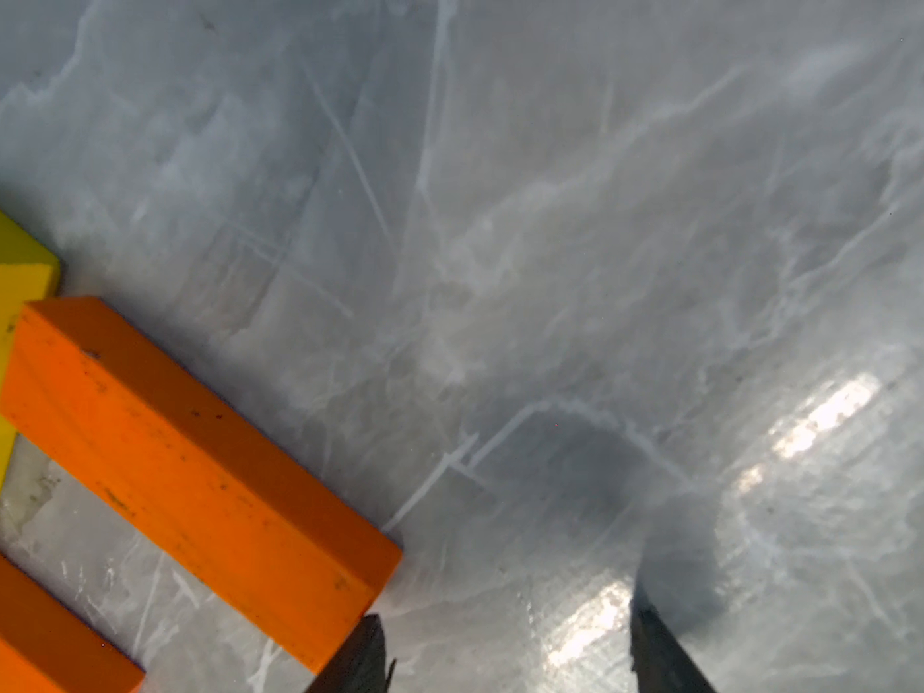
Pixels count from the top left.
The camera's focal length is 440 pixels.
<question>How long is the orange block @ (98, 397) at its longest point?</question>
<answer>90mm</answer>
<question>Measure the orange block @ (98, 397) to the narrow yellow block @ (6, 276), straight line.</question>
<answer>30mm</answer>
